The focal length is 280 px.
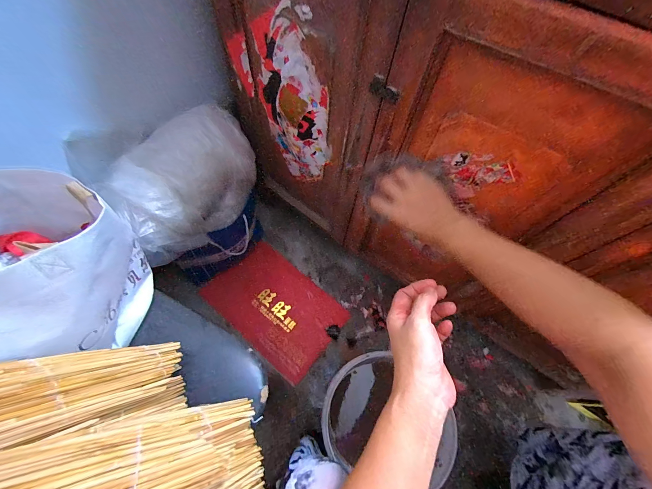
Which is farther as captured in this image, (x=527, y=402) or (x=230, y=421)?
(x=527, y=402)

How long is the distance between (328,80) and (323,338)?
0.666 metres

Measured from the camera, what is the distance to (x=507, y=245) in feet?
1.169

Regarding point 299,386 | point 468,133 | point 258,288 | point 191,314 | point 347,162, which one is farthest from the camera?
point 258,288

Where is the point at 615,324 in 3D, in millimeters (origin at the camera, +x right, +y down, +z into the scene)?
(261, 73, 257)

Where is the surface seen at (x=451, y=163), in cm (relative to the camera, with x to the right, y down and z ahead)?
(18.2, -11.7, 41.2)

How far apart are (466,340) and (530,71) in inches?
29.77

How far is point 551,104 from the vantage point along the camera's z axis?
0.297m

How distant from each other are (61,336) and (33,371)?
0.058 m

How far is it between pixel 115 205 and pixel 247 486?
1.543 feet

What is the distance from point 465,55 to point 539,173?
6.84 inches

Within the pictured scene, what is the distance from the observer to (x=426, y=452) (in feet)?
0.846

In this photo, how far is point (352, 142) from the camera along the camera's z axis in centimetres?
48.4

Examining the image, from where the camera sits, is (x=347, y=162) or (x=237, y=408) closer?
(x=237, y=408)

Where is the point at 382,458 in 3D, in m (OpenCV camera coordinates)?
(0.050, 0.190, 0.253)

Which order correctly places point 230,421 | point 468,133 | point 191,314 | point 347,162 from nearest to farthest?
point 230,421 < point 468,133 < point 191,314 < point 347,162

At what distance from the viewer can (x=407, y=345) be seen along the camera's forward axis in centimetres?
28.9

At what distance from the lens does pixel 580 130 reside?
0.997ft

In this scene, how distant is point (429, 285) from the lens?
13.64 inches

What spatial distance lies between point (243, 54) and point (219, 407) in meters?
0.559

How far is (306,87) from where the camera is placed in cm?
47.1

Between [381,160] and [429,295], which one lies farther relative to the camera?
[381,160]

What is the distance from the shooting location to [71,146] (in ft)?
1.603
